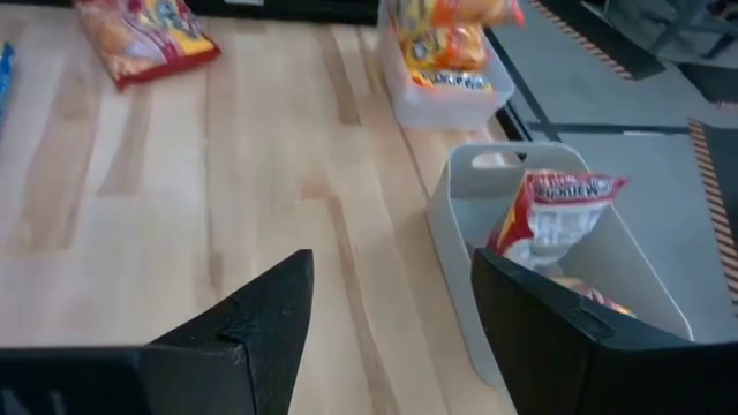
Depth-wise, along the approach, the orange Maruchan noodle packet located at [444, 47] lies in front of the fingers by 33.4 cm.
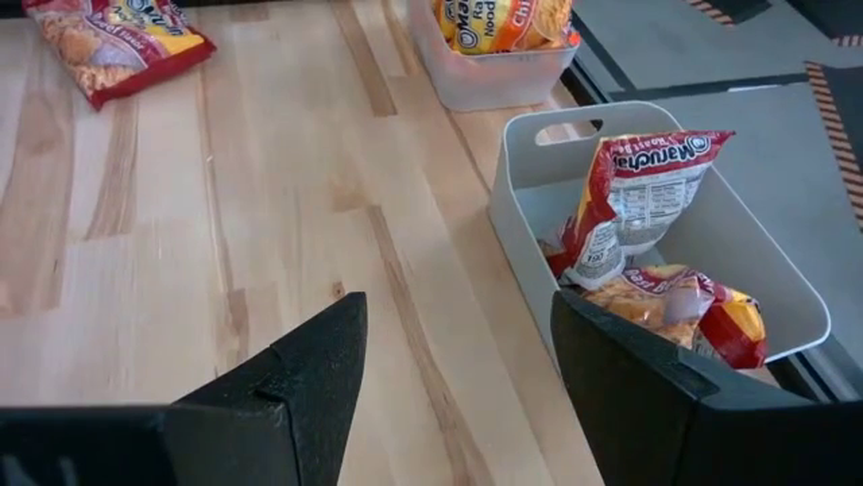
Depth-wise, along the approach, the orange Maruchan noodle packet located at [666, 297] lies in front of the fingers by 10.7 cm.
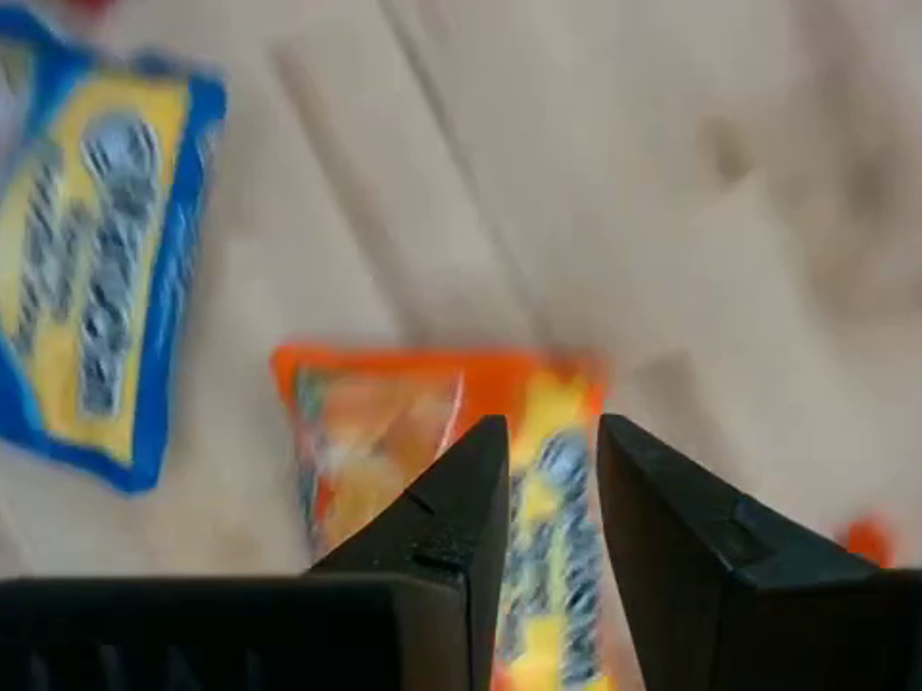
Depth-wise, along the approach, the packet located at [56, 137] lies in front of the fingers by 9.7 cm.
